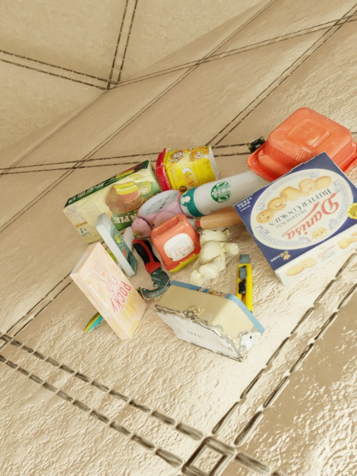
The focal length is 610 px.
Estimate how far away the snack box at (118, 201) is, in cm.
145.3
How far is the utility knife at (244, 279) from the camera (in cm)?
98.5
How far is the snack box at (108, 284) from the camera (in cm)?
104.6
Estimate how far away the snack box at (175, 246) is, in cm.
115.7
